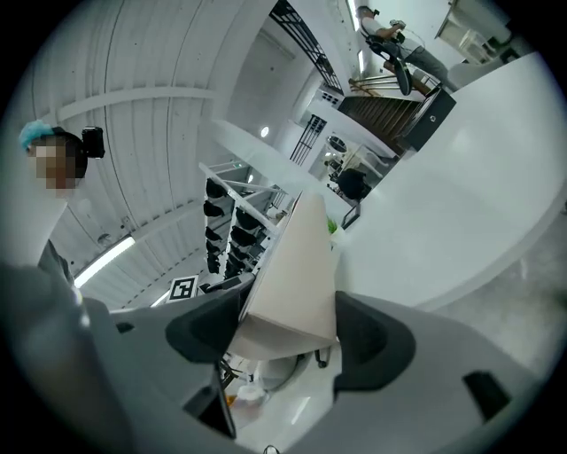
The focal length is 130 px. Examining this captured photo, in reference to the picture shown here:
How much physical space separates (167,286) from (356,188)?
220.21 inches

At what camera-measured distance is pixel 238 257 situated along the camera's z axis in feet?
4.589

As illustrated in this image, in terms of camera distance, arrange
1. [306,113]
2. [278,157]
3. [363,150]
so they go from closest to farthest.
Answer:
[278,157] < [363,150] < [306,113]

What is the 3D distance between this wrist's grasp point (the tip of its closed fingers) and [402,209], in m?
0.328

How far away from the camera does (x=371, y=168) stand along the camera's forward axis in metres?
2.381

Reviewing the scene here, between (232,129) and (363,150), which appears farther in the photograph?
(363,150)

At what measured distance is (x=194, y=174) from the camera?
2.048 m

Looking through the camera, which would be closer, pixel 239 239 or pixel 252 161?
pixel 239 239

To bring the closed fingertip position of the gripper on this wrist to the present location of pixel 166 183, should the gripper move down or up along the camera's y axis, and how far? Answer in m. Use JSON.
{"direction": "up", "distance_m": 0.766}

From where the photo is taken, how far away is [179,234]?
2621mm

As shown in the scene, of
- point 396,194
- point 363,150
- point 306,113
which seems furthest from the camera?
point 306,113

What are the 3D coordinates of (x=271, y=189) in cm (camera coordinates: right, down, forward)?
(-15.6, -39.6, 134.1)

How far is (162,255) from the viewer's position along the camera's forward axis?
2453 mm

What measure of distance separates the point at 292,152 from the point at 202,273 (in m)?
6.910

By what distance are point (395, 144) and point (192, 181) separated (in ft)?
12.951

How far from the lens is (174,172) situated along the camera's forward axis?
1.683 metres

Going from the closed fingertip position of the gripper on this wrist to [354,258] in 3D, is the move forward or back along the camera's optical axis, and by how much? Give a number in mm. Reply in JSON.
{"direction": "forward", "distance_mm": 219}

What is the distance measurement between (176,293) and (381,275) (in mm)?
401

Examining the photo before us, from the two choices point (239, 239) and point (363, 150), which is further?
point (363, 150)

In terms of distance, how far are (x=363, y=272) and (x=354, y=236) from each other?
21.0cm

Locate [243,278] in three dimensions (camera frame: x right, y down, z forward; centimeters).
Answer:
(-10.0, 11.7, 28.8)

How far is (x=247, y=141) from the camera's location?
4.368ft

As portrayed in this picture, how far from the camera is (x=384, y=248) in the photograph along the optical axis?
236 mm

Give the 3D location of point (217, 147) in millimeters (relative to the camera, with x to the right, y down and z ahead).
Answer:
(-1087, -1261, 1786)

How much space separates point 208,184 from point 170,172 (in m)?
1.335

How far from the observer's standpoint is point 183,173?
1840mm

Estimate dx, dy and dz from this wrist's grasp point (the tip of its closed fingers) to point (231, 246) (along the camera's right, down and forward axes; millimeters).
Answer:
(-603, 159, 1310)
